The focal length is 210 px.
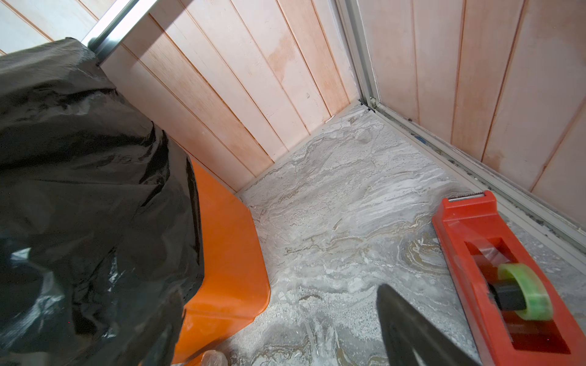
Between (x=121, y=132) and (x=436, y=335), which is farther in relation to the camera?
(x=121, y=132)

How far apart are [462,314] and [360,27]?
0.446 meters

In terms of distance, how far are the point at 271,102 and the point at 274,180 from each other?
171 millimetres

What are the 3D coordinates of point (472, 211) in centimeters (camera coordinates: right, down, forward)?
(21.3, 3.2, 22.3)

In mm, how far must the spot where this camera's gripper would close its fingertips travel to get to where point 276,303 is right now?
290

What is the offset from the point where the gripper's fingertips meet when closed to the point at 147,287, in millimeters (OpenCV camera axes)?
(-121, 44, 96)

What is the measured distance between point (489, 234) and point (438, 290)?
0.281 feet

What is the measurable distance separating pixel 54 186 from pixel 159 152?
14.3 centimetres

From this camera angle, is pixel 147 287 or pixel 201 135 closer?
pixel 147 287

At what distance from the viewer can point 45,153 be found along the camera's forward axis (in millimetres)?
149

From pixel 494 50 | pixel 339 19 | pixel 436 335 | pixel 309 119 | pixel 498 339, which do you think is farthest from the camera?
pixel 309 119

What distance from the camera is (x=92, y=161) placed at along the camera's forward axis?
0.610ft

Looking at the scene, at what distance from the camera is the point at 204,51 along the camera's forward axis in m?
0.381

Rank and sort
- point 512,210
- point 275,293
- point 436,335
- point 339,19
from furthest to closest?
point 339,19
point 275,293
point 512,210
point 436,335

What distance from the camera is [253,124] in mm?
491

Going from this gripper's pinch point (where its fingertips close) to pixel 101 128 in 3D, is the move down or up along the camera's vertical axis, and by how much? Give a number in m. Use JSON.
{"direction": "up", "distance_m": 0.097}

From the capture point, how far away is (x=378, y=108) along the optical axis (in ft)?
1.652

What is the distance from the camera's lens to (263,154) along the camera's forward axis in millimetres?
547

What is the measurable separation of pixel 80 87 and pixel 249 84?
29.3 centimetres

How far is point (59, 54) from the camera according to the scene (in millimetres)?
204

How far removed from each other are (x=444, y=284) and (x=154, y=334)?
12.16 inches

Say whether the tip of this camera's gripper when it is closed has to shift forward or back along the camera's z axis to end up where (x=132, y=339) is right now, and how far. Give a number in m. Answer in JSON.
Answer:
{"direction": "back", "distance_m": 0.030}

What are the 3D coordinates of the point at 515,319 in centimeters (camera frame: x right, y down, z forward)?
(21.2, 11.7, 18.3)

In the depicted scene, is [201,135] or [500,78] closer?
[500,78]

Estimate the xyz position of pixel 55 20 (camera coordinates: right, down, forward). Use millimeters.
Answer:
(-335, -225, 306)

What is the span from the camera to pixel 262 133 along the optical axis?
0.511 m

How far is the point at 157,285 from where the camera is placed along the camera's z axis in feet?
0.644
